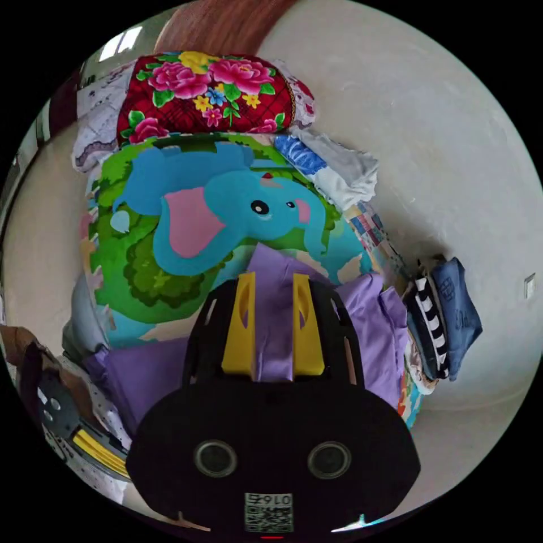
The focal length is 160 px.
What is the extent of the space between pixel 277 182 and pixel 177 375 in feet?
1.832

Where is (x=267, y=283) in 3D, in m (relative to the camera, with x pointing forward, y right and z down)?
(0.305, -0.012, 0.015)

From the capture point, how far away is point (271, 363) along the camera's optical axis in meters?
0.260

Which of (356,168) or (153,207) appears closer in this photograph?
(153,207)

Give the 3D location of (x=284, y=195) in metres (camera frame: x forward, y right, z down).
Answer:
(0.456, 0.035, -0.246)

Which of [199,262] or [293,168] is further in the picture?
[293,168]

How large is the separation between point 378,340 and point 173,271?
1.714 feet

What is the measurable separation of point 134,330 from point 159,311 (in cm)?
6.0

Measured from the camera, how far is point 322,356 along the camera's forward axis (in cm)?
6.4

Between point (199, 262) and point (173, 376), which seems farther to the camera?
point (199, 262)

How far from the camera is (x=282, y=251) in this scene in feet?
1.230

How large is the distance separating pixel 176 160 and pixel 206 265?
1.150ft

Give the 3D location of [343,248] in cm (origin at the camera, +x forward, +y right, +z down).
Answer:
(48.3, 22.8, -9.0)

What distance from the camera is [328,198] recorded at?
0.525 metres

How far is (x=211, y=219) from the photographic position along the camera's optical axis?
32.8 centimetres

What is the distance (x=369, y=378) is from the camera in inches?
12.41

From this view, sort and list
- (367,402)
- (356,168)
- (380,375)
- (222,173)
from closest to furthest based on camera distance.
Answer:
(367,402) → (380,375) → (222,173) → (356,168)

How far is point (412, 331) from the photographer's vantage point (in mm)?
435

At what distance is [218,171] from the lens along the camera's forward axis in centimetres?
38.5

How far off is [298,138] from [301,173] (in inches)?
6.17

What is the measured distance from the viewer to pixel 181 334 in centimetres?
23.3

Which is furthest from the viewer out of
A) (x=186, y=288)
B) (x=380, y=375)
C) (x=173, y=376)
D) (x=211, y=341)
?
(x=380, y=375)

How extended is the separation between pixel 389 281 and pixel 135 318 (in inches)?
32.04
